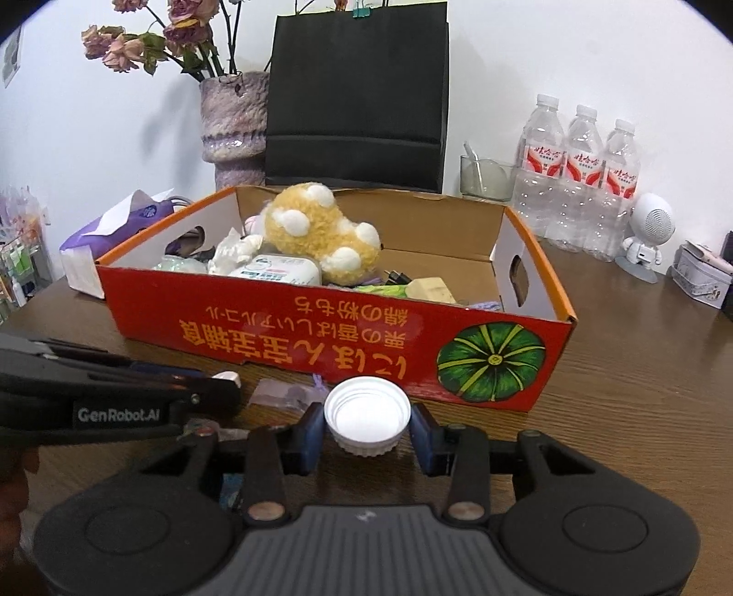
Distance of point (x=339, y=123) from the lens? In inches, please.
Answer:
16 inches
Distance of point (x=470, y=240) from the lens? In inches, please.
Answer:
14 inches
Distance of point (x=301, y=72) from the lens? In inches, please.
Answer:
14 inches
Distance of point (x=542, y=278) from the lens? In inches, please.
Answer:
8 inches
